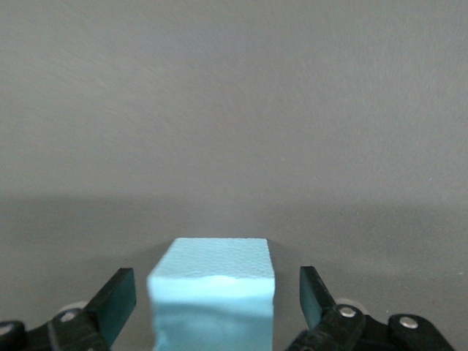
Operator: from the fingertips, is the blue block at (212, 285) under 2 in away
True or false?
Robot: True.
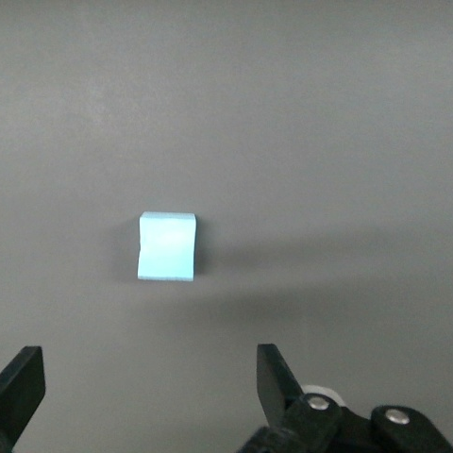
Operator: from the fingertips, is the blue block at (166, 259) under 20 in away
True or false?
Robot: True.
